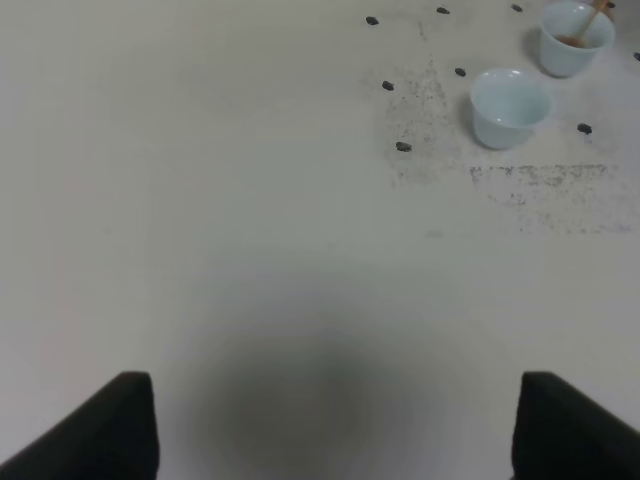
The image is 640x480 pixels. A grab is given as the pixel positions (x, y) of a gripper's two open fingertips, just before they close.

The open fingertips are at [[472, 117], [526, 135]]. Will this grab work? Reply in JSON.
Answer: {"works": false, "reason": "too_narrow"}

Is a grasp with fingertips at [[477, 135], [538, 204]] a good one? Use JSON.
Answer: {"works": false, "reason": "finger_hits_object"}

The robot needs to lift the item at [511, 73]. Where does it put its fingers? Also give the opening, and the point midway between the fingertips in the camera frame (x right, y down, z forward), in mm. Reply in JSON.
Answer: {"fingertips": [[447, 107], [553, 145]], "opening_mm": 77, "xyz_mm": [123, -83, 429]}

